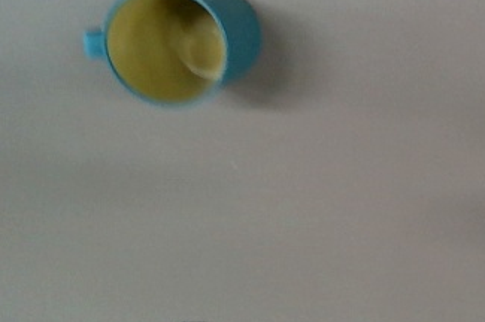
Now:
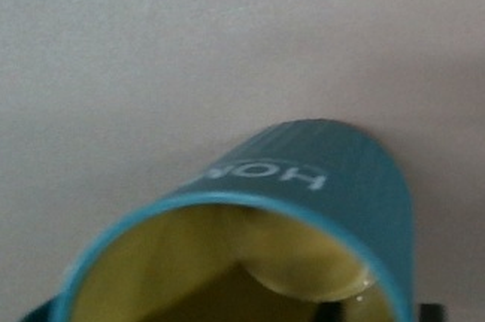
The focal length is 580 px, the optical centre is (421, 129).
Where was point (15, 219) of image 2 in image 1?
[71, 11]
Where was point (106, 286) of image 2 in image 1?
[119, 19]
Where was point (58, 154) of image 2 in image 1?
out of view
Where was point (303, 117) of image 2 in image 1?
out of view
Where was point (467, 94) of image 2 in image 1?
out of view
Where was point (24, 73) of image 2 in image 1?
out of view
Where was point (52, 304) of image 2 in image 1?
[93, 33]
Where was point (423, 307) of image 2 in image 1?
on the gripper
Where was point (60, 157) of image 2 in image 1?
out of view
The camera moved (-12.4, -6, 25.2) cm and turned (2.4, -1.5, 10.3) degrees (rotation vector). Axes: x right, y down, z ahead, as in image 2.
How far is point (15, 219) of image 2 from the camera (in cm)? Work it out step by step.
Same point in image 1: (71, 11)
Lens distortion: too large to triangulate
Depth ≈ 22.5 cm
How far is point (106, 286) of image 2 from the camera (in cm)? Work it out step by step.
Same point in image 1: (119, 19)
Lens distortion: small
Corrected for the turn = (119, 19) rotated by (-2.4, 1.5, -10.3) degrees = (127, 98)
Parallax in y = 98 − 286 = -188 px
Pixels from centre = 98 − 129 = -31 px
Depth = (focal length × move down − pixels from centre × move ahead) / parallax = (580 × (-6) − (-31) × 25.2) / (-188) = (-3480 − (-781.2)) / (-188) = -2698.8 / (-188) = 14.4 cm
